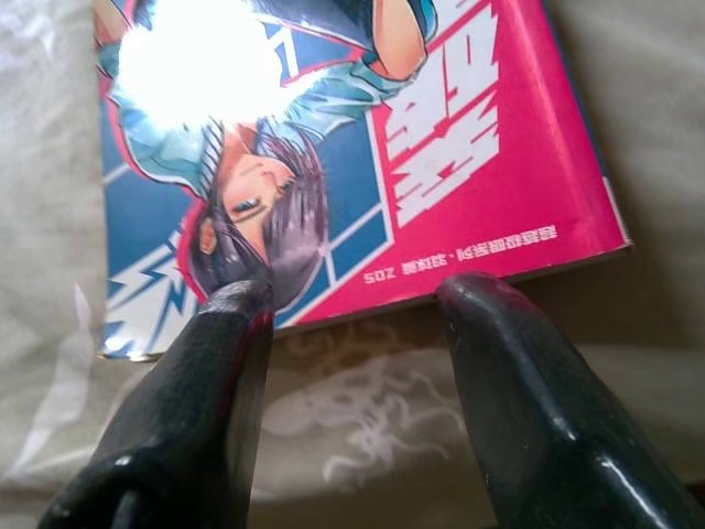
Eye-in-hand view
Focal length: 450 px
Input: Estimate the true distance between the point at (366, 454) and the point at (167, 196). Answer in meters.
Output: 0.107 meters
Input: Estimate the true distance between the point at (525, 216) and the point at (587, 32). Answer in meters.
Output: 0.054 meters
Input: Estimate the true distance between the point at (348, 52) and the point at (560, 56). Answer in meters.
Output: 0.062 meters
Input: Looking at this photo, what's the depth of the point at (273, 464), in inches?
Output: 5.5 inches
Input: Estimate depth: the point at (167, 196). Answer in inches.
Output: 5.9 inches
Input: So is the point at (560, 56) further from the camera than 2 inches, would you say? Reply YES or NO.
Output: YES
